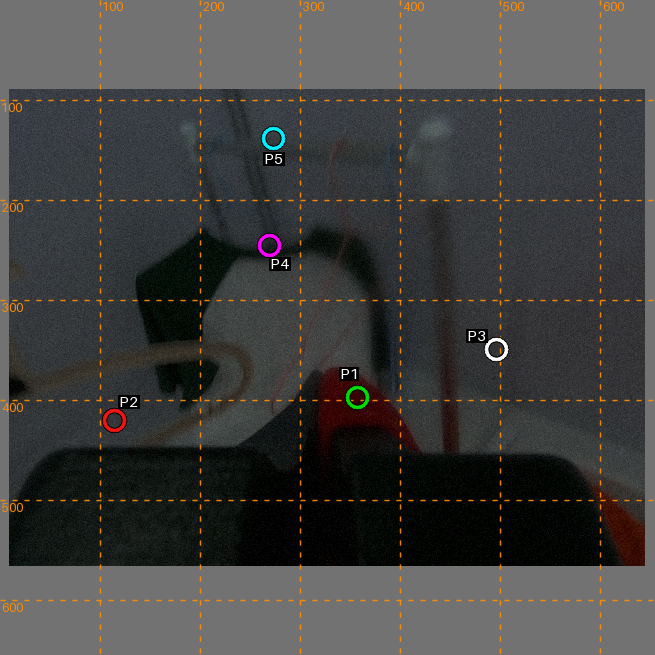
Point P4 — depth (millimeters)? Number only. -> 964
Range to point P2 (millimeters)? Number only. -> 774
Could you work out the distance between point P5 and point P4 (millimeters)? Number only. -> 253
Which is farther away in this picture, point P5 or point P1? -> point P5
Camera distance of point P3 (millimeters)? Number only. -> 734
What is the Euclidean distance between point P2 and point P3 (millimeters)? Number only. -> 765
